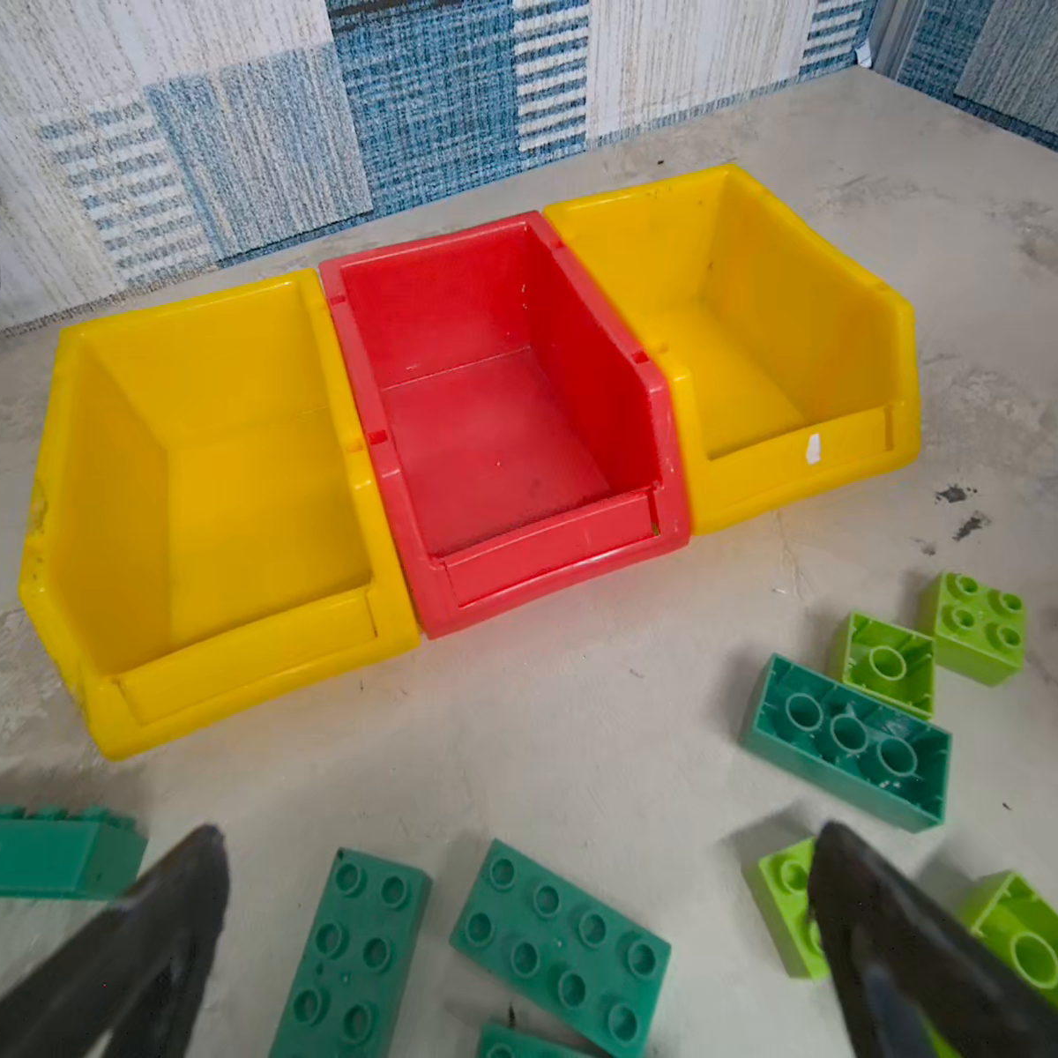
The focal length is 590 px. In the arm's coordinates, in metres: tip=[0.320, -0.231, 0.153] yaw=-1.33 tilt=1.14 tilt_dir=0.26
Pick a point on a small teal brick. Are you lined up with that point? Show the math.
Small teal brick: pixel (818, 729)
Where the gripper would land if lowered straight down: (528, 933)
Gap right in the picture ≈ 0.110 m
Gap up in the picture ≈ 0.057 m
Picture right, in the arm's axes = (cos(yaw), sin(yaw)) = (cos(-1.33), sin(-1.33)) = (0.238, -0.971)
Picture up, in the arm's axes = (-sin(yaw), cos(yaw)) = (0.971, 0.238)
Move = gap right × picture right + gap up × picture up = 0.110 × (0.238, -0.971) + 0.057 × (0.971, 0.238) = (0.082, -0.093) m
Goal = tip + move = (0.320, -0.231) + (0.082, -0.093) = (0.402, -0.324) m
Distance to move = √(0.082² + (-0.093)²) = 0.124 m
Lined up (within 0.02 m)? 0.124 ≥ 0.02, so no
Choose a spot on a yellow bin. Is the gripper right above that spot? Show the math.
Yellow bin: pixel (777, 336)
Where the gripper would land if lowered straight down: (528, 933)
Gap right in the picture ≈ 0.146 m
Gap up in the picture ≈ 0.258 m
Picture right, in the arm's axes = (cos(yaw), sin(yaw)) = (cos(-1.33), sin(-1.33)) = (0.238, -0.971)
Picture up, in the arm's axes = (-sin(yaw), cos(yaw)) = (0.971, 0.238)
Move = gap right × picture right + gap up × picture up = 0.146 × (0.238, -0.971) + 0.258 × (0.971, 0.238) = (0.285, -0.080) m
Goal = tip + move = (0.320, -0.231) + (0.285, -0.080) = (0.605, -0.311) m
Distance to move = √(0.285² + (-0.080)²) = 0.296 m
Lined up (within 0.02 m)? 0.296 ≥ 0.02, so no
